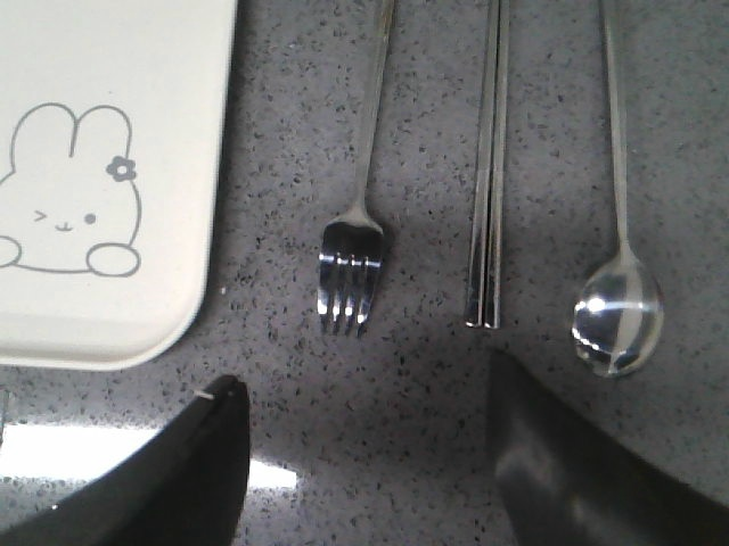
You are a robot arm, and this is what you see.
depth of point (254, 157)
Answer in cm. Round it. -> approximately 24 cm
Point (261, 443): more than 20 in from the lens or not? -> no
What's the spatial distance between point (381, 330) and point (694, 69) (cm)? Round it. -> approximately 18 cm
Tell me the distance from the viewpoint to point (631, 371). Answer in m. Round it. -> approximately 0.23 m
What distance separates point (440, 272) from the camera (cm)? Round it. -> approximately 23 cm
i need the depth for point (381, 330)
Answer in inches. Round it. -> approximately 9 in
